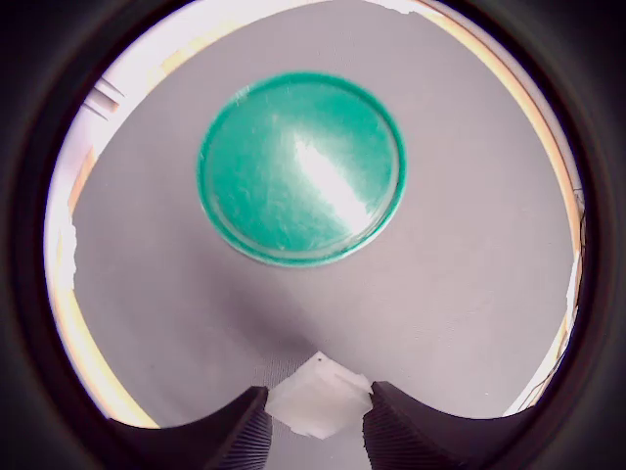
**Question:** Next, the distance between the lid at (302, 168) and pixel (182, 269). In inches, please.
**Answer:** ~2.6 in

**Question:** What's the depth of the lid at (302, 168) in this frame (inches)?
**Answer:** ~4.1 in

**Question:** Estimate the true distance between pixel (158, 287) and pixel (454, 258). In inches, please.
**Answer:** ~5.4 in

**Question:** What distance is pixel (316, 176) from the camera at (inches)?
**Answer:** ~4.1 in

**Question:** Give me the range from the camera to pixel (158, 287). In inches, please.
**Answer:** ~4.2 in

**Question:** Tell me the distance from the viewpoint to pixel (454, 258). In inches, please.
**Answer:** ~4.3 in

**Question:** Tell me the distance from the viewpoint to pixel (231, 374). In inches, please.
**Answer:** ~4.2 in

